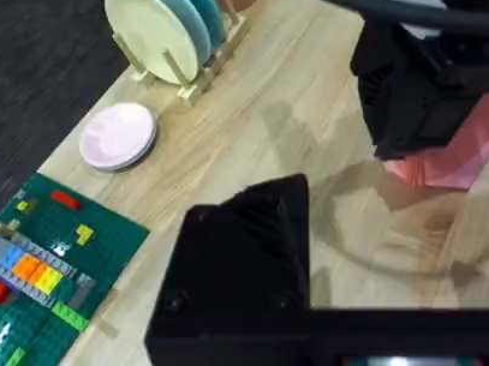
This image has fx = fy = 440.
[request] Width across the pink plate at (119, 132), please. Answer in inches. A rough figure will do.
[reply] 3
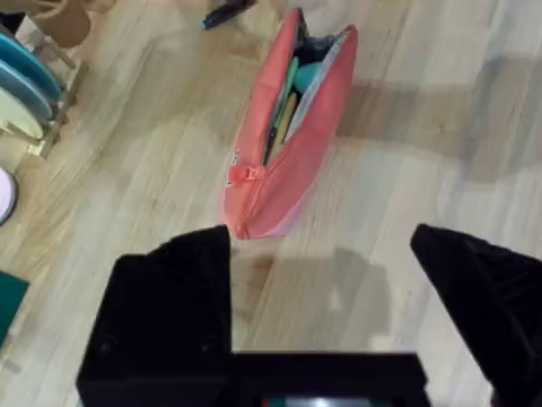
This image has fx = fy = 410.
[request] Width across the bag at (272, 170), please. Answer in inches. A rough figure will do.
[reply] 3
